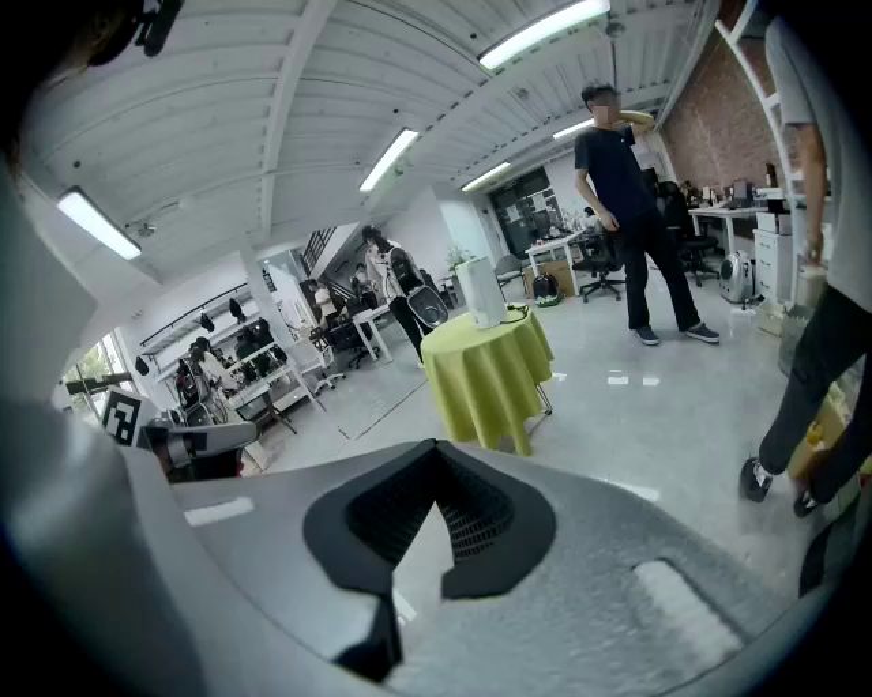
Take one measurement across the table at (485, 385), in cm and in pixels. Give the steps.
Actual size ≈ 46.4 cm
Edges: (433, 393), (551, 376)
Apparent size = √((551 - 433)² + (393 - 376)²) = 119 px
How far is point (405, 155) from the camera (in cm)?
248.6
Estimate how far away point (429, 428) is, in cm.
134.2
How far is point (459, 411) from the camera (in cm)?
83.0
